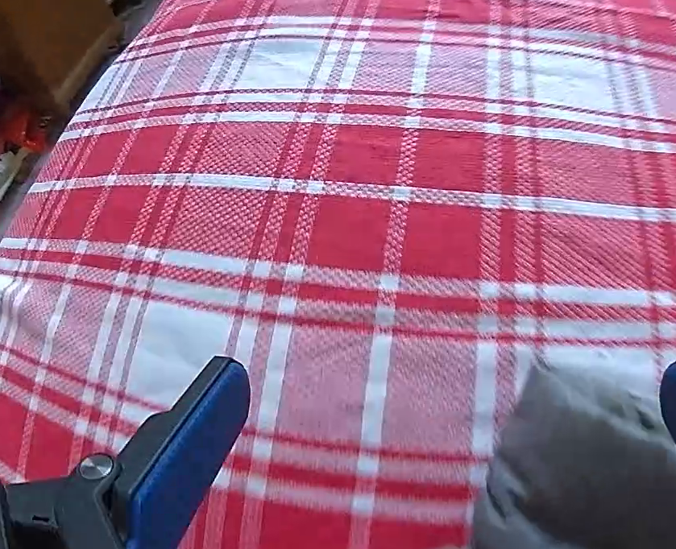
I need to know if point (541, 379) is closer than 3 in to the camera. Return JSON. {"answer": false}
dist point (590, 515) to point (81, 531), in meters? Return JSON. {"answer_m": 0.148}
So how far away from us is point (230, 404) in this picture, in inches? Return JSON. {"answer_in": 4.4}
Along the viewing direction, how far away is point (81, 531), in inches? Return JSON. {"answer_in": 2.4}
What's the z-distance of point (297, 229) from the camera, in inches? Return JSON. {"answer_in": 8.7}
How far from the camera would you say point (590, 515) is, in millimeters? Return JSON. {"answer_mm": 137}
